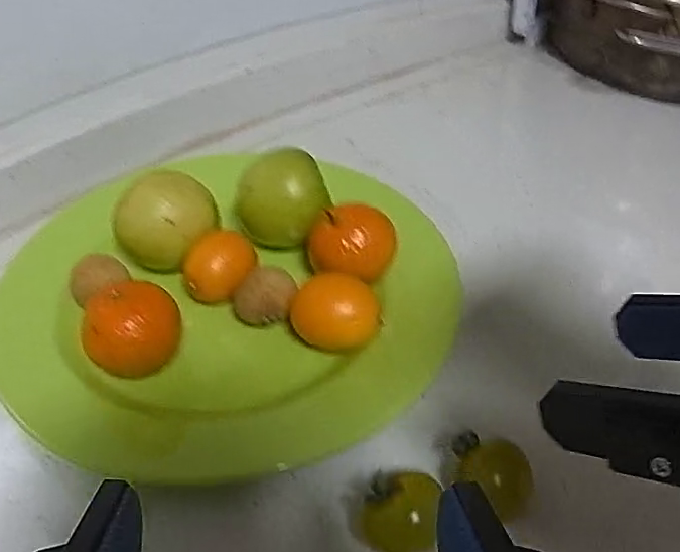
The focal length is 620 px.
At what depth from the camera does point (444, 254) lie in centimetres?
29.2

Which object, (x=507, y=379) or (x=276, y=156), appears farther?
(x=276, y=156)

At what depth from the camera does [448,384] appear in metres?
0.257

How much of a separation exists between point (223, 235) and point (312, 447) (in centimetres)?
11.4

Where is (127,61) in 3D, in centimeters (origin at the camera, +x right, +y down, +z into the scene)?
(-13.3, -14.0, 36.4)

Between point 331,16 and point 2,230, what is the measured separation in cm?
29.5

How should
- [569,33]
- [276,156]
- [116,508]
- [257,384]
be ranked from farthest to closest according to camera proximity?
[569,33]
[276,156]
[257,384]
[116,508]

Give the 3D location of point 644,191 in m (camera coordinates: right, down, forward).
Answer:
(0.209, -0.061, 0.388)

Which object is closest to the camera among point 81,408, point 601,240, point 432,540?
point 432,540

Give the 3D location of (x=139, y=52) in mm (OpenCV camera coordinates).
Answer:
(-126, -146, 367)

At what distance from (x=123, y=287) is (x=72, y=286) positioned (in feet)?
0.151

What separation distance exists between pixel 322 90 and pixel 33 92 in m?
0.224

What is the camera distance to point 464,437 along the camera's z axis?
0.708ft

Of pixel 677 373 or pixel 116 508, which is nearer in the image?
pixel 116 508

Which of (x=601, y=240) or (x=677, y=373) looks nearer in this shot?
(x=677, y=373)

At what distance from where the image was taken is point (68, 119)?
1.146 ft

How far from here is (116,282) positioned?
0.807 ft

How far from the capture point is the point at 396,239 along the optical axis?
30.7 cm

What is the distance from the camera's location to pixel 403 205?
12.73 inches

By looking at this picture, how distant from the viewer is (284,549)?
19.8cm

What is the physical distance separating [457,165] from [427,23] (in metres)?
0.194

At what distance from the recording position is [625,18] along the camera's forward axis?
1.562 ft

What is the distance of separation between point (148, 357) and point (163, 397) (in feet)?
0.059
